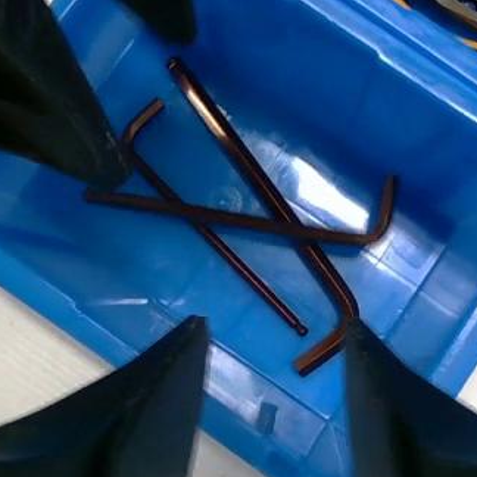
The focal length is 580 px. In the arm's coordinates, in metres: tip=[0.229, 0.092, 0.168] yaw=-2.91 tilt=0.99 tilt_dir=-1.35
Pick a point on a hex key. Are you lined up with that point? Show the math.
Hex key: pixel (326, 349)
Going straight down, the gripper lands at: (284, 326)
Error right in the image ≈ 0.022 m
Error up in the image ≈ -0.011 m
Image right, in the arm's axes = (cos(yaw), sin(yaw)) = (cos(-2.91), sin(-2.91)) = (-0.973, -0.230)
Image up, in the arm's axes = (-sin(yaw), cos(yaw)) = (0.230, -0.973)
Move = error right × image right + error up × image up = 0.022 × (-0.973, -0.230) + (-0.011) × (0.230, -0.973) = (-0.024, 0.006) m
Goal = tip + move = (0.229, 0.092) + (-0.024, 0.006) = (0.205, 0.098) m
Length of the move = √((-0.024)² + 0.006²) = 0.025 m
Lined up (within 0.02 m)? 0.025 ≥ 0.02, so no
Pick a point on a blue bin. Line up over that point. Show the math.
Blue bin: pixel (346, 89)
Going straight down, the gripper lands at: (284, 326)
Error right in the image ≈ 0.027 m
Error up in the image ≈ 0.100 m
Image right, in the arm's axes = (cos(yaw), sin(yaw)) = (cos(-2.91), sin(-2.91)) = (-0.973, -0.230)
Image up, in the arm's axes = (-sin(yaw), cos(yaw)) = (0.230, -0.973)
Move = error right × image right + error up × image up = 0.027 × (-0.973, -0.230) + 0.100 × (0.230, -0.973) = (-0.003, -0.104) m
Goal = tip + move = (0.229, 0.092) + (-0.003, -0.104) = (0.226, -0.012) m
Length of the move = √((-0.003)² + (-0.104)²) = 0.104 m
Lined up to begin with (within 0.02 m)? 0.104 ≥ 0.02, so no
